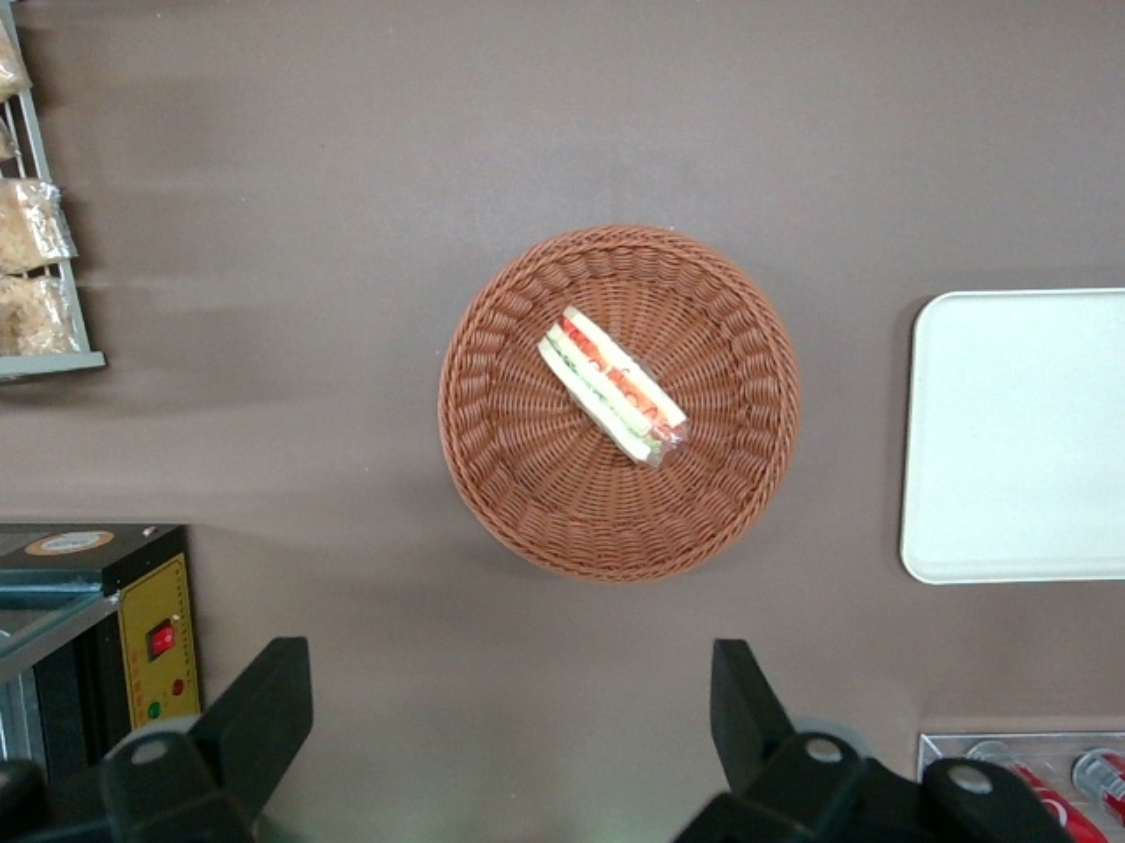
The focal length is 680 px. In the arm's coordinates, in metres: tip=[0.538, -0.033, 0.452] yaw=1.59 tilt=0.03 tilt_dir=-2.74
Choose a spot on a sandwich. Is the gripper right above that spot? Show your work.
Sandwich: pixel (610, 385)
Going straight down, the gripper lands at: (557, 422)
Gap right in the picture ≈ 0.043 m
Gap up in the picture ≈ 0.038 m
Picture right, in the arm's axes = (cos(yaw), sin(yaw)) = (cos(1.59), sin(1.59)) = (-0.019, 1.000)
Picture up, in the arm's axes = (-sin(yaw), cos(yaw)) = (-1.000, -0.019)
Move = gap right * picture right + gap up * picture up = 0.043 * (-0.019, 1.000) + 0.038 * (-1.000, -0.019) = (-0.039, 0.042) m
Goal = tip + move = (0.538, -0.033) + (-0.039, 0.042) = (0.499, 0.009) m
Distance to move = sqrt((-0.039)^2 + 0.042^2) = 0.057 m
Lined up (within 0.02 m)? 0.057 >= 0.02, so no
